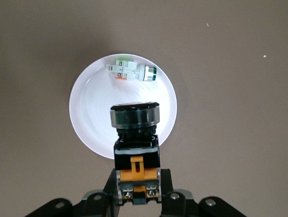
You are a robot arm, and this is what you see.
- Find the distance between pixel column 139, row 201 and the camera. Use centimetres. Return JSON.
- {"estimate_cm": 13.7}
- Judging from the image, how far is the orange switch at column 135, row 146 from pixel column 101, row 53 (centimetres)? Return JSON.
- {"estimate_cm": 26.5}
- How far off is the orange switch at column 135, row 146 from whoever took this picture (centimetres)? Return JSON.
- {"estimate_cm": 13.3}
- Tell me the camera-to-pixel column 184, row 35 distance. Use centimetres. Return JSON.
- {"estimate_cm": 36.5}
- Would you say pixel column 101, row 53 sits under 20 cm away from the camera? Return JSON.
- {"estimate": false}
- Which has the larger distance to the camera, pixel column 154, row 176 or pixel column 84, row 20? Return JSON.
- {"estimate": "pixel column 84, row 20"}
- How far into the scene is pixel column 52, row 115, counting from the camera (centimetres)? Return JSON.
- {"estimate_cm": 36.8}
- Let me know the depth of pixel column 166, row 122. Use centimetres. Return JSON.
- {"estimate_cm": 37.4}
